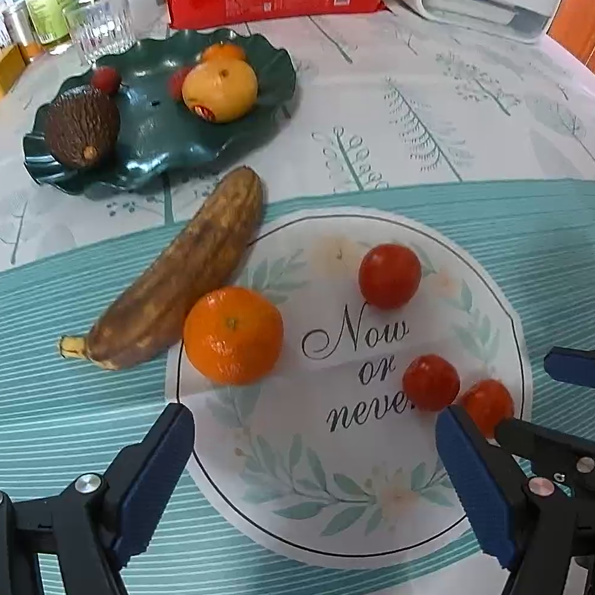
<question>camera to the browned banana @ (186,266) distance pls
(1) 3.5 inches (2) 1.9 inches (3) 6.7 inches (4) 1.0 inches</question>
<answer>3</answer>
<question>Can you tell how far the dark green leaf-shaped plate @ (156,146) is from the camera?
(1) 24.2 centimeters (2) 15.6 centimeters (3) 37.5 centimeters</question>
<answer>1</answer>
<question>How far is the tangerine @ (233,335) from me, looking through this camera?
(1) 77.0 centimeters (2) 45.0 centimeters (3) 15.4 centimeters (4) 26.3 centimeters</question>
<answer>3</answer>
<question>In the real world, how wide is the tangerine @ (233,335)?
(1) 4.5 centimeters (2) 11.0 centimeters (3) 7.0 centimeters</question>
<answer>1</answer>
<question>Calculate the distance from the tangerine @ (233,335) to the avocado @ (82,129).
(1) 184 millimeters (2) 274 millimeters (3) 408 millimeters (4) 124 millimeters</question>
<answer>1</answer>
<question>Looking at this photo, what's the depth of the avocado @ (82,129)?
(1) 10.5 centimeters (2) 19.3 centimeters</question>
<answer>2</answer>
